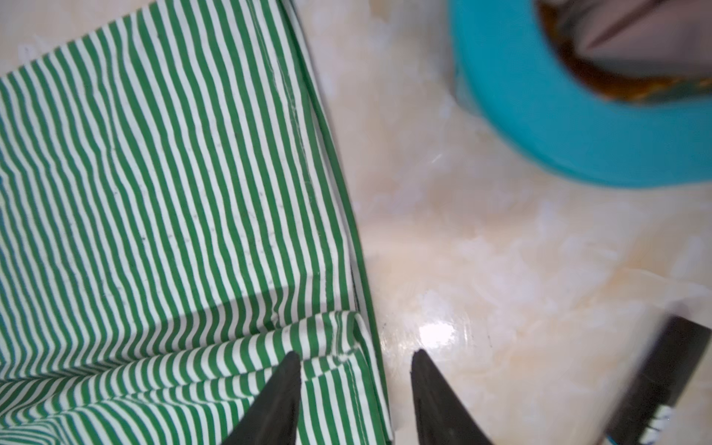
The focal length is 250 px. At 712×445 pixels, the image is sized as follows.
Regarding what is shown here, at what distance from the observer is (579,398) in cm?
15.7

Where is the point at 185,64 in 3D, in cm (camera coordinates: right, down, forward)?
(-10.1, -8.8, 14.9)

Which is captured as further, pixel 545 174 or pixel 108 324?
pixel 108 324

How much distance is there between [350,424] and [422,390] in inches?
4.80

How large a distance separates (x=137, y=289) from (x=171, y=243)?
41mm

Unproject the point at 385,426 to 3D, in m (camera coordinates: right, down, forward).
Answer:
(0.021, 0.127, 0.165)

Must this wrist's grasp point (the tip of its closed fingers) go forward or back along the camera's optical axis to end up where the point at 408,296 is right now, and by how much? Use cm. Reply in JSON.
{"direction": "forward", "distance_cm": 6.2}

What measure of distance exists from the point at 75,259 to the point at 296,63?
0.191 m

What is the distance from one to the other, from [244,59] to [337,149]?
7.3 centimetres

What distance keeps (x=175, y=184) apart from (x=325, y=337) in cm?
12.9

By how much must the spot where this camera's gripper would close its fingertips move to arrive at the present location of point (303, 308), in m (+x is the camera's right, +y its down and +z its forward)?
(-0.032, 0.002, 0.067)

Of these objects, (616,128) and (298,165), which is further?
(298,165)

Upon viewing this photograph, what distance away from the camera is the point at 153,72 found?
0.493 feet

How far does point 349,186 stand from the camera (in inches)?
5.94

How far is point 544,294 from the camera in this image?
150mm

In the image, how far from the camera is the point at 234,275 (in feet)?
0.534

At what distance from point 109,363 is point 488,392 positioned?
259 millimetres

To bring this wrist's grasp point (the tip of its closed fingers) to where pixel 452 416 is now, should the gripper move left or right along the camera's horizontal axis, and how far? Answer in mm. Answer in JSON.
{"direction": "right", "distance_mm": 26}

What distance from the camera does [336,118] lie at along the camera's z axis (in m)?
0.147

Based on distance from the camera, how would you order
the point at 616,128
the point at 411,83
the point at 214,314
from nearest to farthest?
1. the point at 616,128
2. the point at 411,83
3. the point at 214,314

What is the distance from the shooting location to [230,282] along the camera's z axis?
16.2cm

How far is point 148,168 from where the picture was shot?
15.8 cm

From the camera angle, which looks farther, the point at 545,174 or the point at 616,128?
the point at 545,174

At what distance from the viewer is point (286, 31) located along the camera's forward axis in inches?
5.62

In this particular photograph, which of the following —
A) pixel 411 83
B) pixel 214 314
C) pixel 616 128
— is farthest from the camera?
pixel 214 314

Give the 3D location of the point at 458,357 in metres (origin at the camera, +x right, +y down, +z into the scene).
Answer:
(0.067, 0.081, 0.159)

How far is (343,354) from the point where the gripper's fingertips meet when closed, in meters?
0.054
